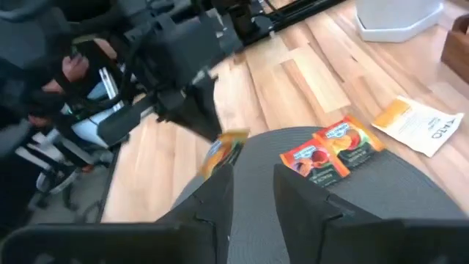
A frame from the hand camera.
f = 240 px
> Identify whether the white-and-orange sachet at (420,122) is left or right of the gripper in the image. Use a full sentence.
To reach the white-and-orange sachet at (420,122), the hand has to go right.
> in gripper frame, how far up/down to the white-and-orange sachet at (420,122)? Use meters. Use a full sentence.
The TCP, moving up or down in the end effector's frame to center on the white-and-orange sachet at (420,122), needs to go 0.037 m down.
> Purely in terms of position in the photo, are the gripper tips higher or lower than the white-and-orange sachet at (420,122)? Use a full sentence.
The gripper tips are lower in the photo.
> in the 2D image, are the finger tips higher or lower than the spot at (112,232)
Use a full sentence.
In the 2D image, the finger tips appear higher than the spot at (112,232).
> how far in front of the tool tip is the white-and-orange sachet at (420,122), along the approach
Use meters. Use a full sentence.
Counting only the direction the gripper points, the white-and-orange sachet at (420,122) is ahead of the jaw tips by 0.190 m.
